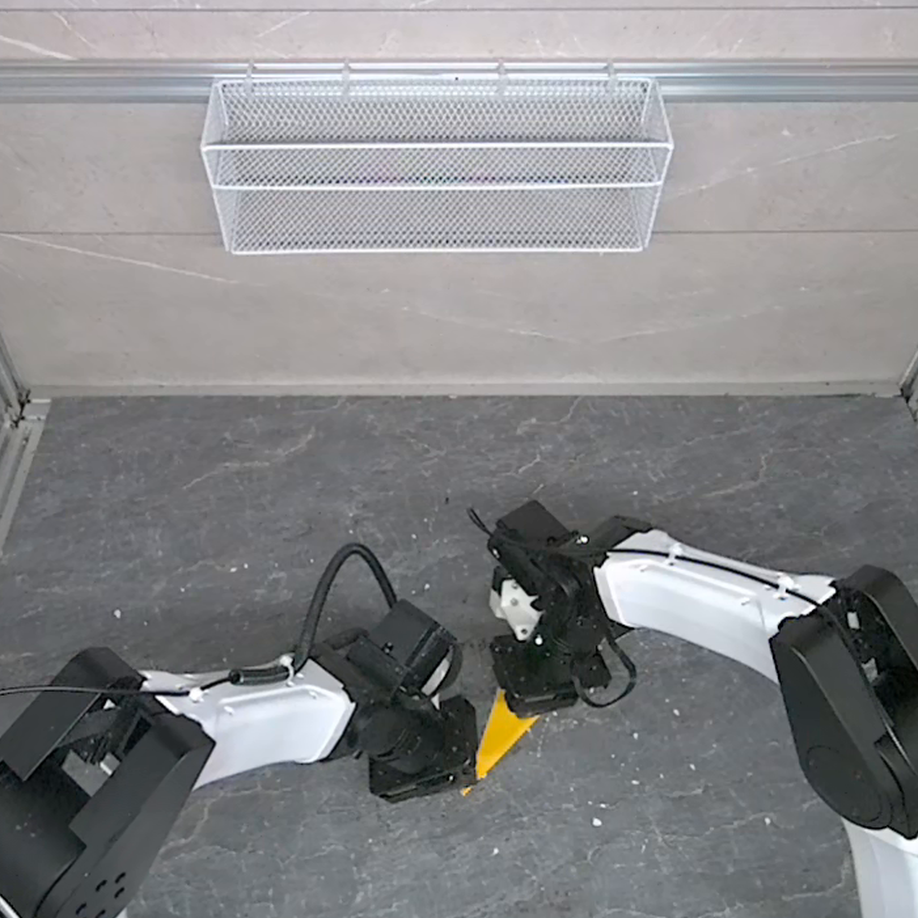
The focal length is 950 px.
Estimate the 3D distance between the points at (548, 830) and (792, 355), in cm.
70.6
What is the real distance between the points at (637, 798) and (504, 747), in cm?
13.2
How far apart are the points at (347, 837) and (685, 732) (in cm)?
34.4
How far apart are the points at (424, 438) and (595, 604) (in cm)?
50.0
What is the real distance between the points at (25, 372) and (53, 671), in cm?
45.6
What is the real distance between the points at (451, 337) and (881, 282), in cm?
52.8
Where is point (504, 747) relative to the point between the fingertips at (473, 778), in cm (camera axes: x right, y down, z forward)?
3.2, -2.4, 2.1
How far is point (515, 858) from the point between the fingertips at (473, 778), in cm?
8.1
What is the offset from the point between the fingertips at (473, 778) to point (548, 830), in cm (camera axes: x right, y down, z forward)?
6.7, 4.0, -2.5
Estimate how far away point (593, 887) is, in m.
0.846
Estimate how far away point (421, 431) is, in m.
1.201
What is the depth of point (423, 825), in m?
0.879
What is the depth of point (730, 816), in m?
0.885
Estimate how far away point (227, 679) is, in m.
0.563
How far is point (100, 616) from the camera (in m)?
1.026
